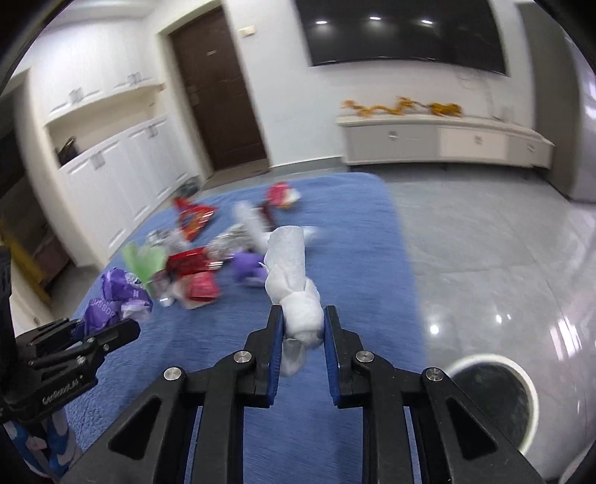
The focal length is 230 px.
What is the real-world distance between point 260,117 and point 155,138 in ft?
3.854

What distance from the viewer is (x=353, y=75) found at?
119.1 cm

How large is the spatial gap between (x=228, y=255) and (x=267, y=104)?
1.615 metres

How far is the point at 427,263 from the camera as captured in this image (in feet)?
2.594

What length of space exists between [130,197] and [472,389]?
2332 mm

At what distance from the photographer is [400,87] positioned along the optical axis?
1171mm

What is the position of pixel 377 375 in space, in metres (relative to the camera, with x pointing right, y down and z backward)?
(0.025, 0.040, -0.065)

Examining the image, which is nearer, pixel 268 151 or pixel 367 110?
pixel 367 110

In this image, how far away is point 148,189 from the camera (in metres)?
1.735

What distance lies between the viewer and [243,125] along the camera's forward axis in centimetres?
209.8

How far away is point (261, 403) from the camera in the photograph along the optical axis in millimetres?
62

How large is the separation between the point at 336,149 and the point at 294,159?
0.342 metres

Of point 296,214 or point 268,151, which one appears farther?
point 268,151

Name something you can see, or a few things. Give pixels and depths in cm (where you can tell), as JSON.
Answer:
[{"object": "white paper tissue roll", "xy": [291, 268], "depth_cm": 12.5}, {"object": "round white-rimmed bin", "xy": [529, 391]}]

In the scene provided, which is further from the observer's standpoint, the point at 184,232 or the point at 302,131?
the point at 302,131

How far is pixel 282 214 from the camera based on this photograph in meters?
0.342

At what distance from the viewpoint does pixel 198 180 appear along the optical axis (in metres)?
2.345

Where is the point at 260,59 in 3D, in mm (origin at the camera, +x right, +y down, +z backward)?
(-299, -1387, -1178)
